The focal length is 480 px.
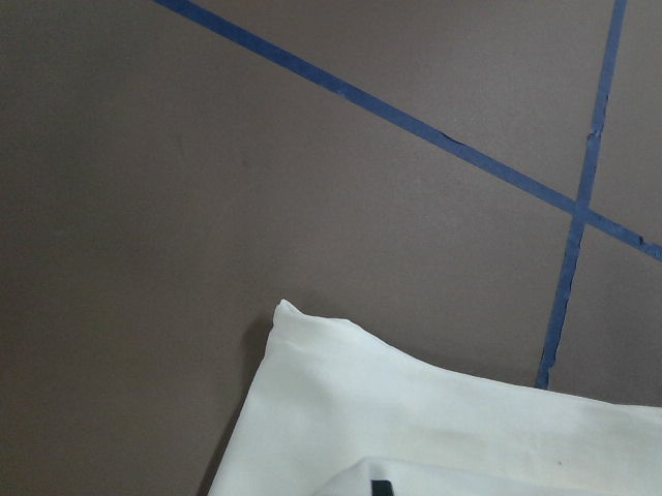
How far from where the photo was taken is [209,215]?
237 mm

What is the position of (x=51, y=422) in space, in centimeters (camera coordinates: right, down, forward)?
(-11.7, 7.2, 20.1)

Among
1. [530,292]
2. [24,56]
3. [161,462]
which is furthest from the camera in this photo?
[530,292]

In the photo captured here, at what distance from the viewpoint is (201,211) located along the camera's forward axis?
23.7 cm

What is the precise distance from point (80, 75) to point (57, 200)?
6.5 cm

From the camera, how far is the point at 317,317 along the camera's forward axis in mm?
232

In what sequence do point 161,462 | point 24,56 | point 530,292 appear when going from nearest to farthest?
1. point 161,462
2. point 24,56
3. point 530,292

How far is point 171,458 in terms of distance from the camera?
21.0cm

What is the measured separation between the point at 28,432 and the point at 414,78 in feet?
0.87

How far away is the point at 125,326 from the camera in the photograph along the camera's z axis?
0.710 feet

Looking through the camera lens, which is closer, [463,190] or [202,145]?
[202,145]

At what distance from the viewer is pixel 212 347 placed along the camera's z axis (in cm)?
22.4

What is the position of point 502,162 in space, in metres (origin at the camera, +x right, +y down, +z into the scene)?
(0.104, -0.054, 0.293)

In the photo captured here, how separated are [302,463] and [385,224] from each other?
12.7 centimetres

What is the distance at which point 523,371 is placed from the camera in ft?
0.87

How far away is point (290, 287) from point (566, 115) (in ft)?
0.72

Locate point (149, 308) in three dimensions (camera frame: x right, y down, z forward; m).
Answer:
(-0.083, 0.026, 0.221)

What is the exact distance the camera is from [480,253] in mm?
275

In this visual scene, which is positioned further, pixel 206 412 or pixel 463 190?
pixel 463 190

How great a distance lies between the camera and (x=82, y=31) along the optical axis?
240 mm

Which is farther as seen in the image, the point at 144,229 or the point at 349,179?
the point at 349,179

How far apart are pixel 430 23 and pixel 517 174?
0.358 feet
